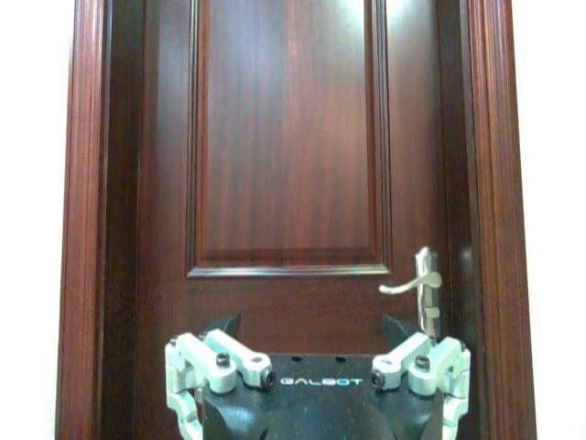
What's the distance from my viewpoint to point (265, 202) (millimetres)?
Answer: Approximately 654 millimeters.
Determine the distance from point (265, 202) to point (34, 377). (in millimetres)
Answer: Approximately 556 millimeters.
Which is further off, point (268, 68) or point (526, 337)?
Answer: Point (268, 68).
